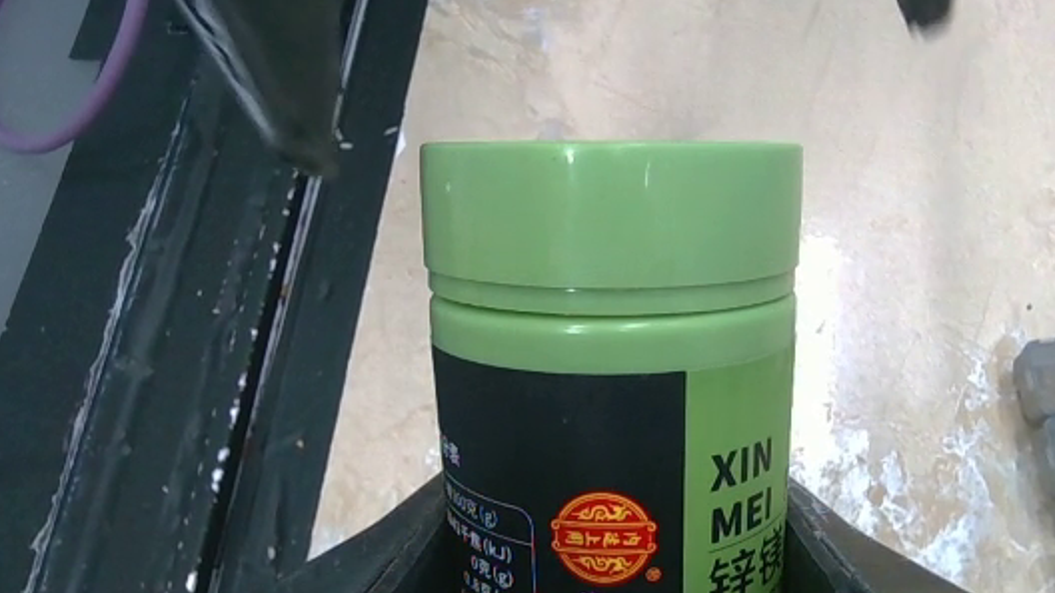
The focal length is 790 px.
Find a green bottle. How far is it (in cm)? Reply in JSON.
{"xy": [608, 498], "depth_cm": 9.1}
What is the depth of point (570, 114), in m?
0.354
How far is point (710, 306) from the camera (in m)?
0.087
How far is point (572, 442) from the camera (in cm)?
8.9
